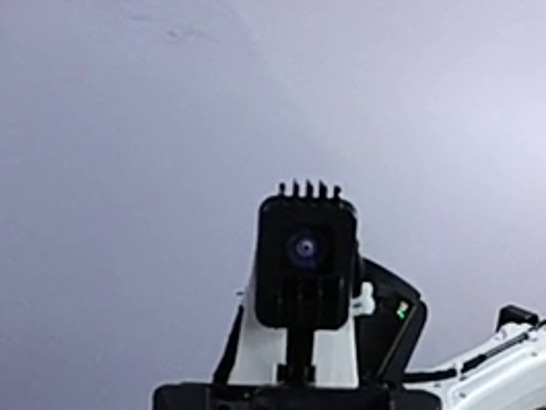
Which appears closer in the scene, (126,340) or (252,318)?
(252,318)

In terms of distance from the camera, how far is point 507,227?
2.604ft

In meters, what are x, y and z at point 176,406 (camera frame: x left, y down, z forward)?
(0.034, 0.070, 0.238)

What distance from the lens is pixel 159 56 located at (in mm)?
824

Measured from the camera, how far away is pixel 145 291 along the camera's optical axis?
80.7 centimetres

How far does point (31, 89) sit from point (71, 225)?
6.96 inches

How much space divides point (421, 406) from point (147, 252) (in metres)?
0.602

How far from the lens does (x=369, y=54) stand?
812 mm

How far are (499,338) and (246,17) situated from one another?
0.484 meters

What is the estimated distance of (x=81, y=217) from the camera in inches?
32.14

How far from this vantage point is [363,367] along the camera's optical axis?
0.344 metres

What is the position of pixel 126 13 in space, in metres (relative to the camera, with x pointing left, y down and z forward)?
(0.177, -0.234, 0.829)

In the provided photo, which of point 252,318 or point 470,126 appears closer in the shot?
point 252,318

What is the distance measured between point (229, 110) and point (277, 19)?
12.3 cm

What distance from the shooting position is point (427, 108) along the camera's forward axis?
0.805 metres

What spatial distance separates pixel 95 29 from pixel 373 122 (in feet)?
1.159

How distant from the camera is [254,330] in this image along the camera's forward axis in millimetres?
286

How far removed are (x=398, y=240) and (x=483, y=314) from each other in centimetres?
13.2

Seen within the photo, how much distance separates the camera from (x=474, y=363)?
483 millimetres

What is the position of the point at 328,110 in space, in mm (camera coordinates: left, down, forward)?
(-64, -109, 810)

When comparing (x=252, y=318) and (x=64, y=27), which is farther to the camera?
(x=64, y=27)
